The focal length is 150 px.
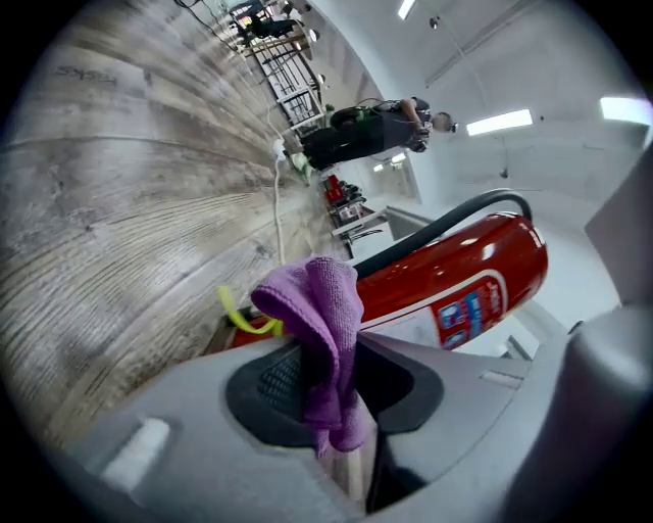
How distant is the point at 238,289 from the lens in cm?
20.4

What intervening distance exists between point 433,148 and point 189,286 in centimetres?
423.7

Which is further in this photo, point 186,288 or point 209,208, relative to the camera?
point 209,208

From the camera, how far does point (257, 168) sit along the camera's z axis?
42.9 centimetres

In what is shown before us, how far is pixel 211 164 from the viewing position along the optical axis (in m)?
0.225

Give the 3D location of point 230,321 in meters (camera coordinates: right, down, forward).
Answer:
(-0.123, 0.079, 0.166)

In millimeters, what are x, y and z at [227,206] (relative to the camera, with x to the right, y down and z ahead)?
(-182, -93, 241)

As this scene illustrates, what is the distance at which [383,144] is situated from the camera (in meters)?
1.112

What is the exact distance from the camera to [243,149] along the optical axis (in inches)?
14.56

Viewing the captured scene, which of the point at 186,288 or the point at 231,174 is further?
the point at 231,174

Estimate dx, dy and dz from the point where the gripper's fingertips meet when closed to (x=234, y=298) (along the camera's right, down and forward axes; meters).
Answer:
(-0.137, 0.002, 0.079)

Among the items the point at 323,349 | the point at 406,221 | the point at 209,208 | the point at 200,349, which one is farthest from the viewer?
the point at 406,221

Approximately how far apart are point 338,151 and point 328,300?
1.468 metres

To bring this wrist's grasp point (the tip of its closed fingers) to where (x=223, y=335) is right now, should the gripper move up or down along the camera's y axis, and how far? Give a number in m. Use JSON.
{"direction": "down", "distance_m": 0.036}

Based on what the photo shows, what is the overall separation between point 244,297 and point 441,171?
421.7cm

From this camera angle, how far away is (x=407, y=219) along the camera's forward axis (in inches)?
42.99

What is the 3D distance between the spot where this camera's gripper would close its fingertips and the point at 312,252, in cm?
54.4

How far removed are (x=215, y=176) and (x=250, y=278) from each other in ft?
0.669

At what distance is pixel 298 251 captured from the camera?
48.5 centimetres

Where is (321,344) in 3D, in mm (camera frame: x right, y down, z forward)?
(-3, 45, 75)

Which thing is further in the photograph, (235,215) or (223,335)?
(235,215)

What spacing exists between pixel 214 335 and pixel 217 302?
0.040 metres

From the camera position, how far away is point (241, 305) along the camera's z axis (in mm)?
197

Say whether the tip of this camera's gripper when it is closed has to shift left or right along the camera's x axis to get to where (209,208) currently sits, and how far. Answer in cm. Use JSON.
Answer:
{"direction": "left", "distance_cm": 19.2}

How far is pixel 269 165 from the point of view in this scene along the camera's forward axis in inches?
21.46

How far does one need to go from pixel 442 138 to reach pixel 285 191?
4029mm

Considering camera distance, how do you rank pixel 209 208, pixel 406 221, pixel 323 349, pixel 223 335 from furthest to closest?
pixel 406 221 → pixel 209 208 → pixel 223 335 → pixel 323 349
